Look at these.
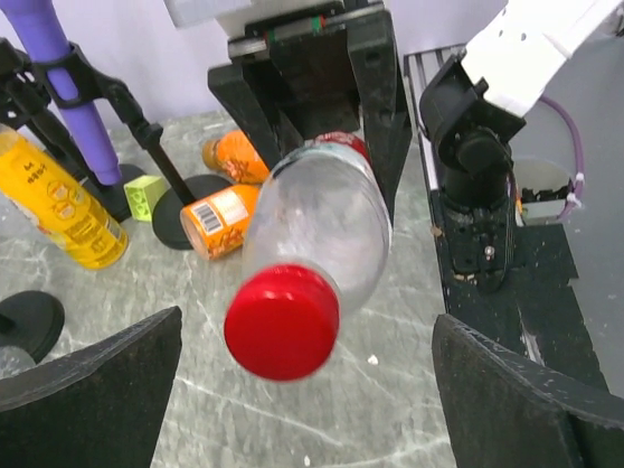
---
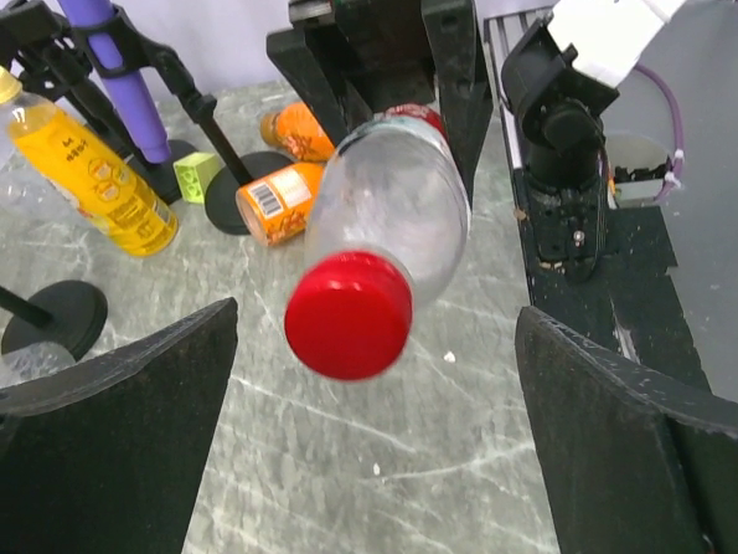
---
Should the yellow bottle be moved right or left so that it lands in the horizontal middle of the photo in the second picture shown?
Right.
